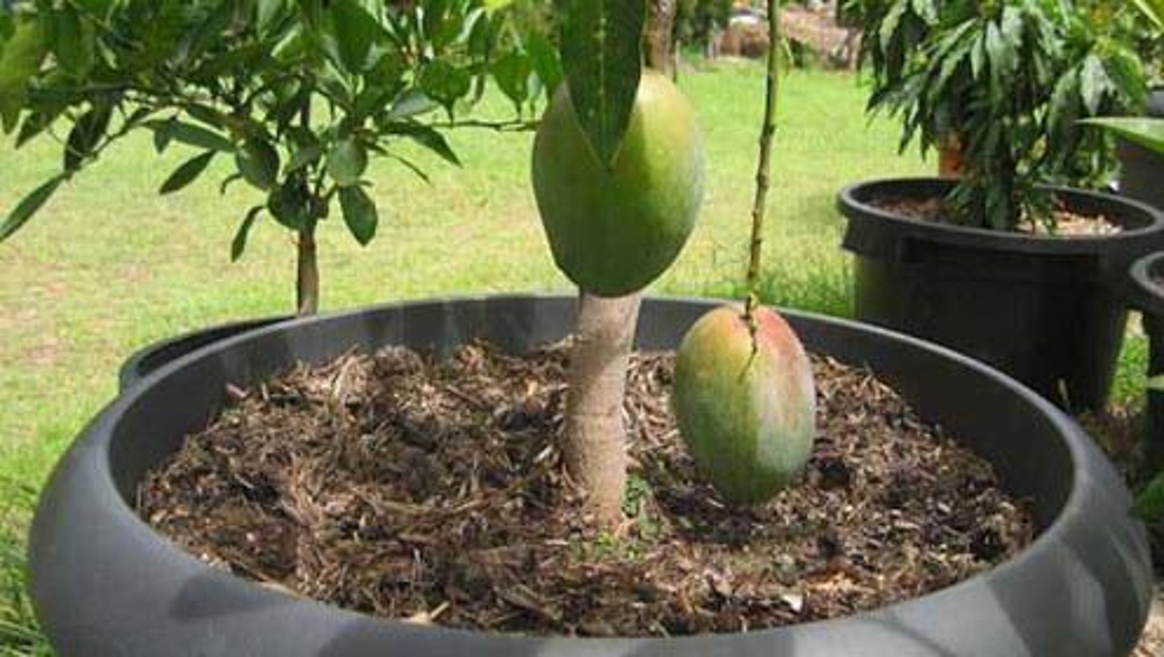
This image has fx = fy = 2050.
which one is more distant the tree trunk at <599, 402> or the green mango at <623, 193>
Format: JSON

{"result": "tree trunk"}

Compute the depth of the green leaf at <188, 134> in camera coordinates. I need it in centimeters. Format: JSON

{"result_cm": 156.8}

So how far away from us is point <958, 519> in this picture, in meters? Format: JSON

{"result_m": 1.398}

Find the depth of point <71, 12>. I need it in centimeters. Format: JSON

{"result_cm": 136.8}

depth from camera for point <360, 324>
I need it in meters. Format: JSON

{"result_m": 1.605}

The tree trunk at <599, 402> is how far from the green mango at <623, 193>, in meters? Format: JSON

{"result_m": 0.380}

